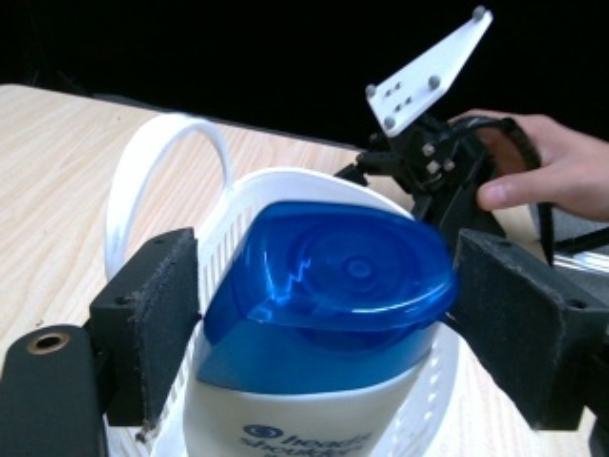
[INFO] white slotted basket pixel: x=295, y=181
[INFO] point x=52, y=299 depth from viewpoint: 25.8 cm
